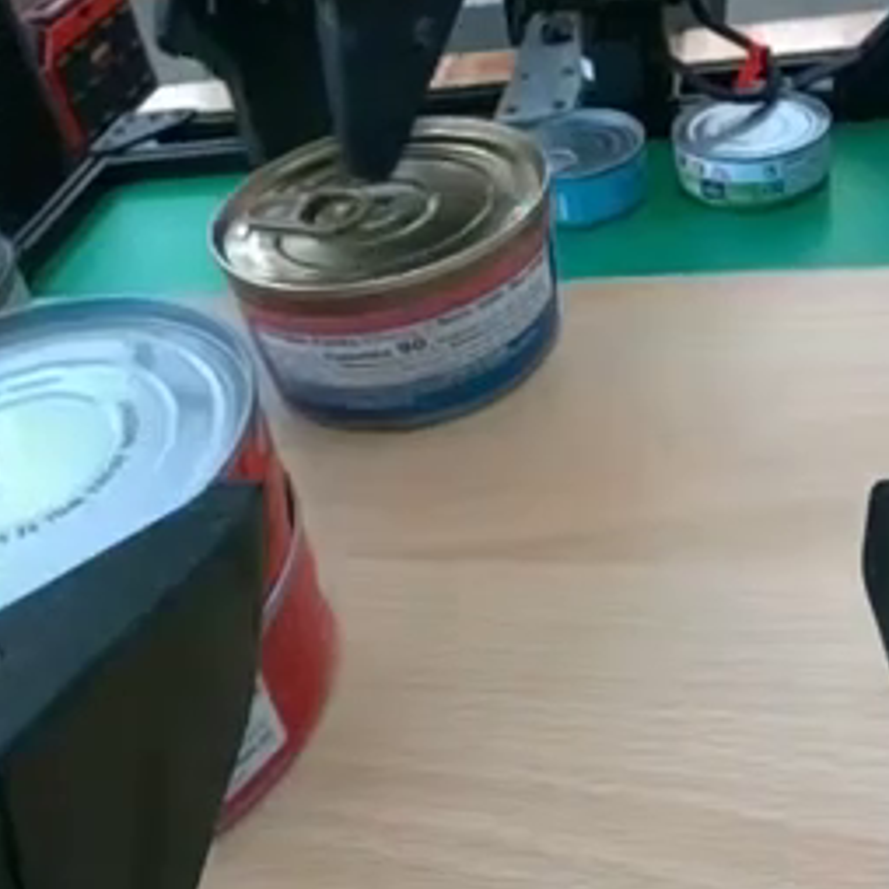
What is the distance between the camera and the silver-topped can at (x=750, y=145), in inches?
Around 24.1 in.
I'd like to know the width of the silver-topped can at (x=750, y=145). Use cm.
The silver-topped can at (x=750, y=145): about 7.9 cm.
